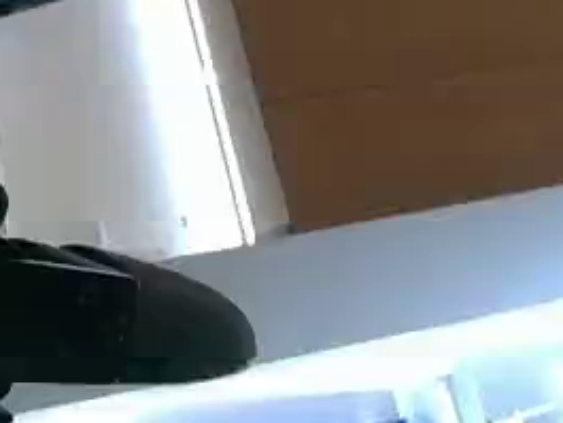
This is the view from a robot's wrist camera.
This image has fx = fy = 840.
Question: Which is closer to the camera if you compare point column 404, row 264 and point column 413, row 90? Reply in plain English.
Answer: It looks like point column 404, row 264 is nearer.

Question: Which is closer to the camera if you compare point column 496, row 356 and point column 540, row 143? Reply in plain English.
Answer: It looks like point column 496, row 356 is nearer.

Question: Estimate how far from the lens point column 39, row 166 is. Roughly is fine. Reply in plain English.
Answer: Point column 39, row 166 sits about 6 ft away.

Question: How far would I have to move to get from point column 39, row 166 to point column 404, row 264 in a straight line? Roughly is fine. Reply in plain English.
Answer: It comes to 4 ft.

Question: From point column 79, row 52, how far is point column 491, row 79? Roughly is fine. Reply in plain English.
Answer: Approximately 3 ft.

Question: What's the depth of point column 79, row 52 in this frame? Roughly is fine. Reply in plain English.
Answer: It's 6 ft away.

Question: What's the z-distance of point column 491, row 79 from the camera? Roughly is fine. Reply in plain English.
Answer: It's roughly 6 ft from the lens.

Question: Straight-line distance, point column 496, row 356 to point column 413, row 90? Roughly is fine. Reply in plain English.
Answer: About 3 ft, straight-line.

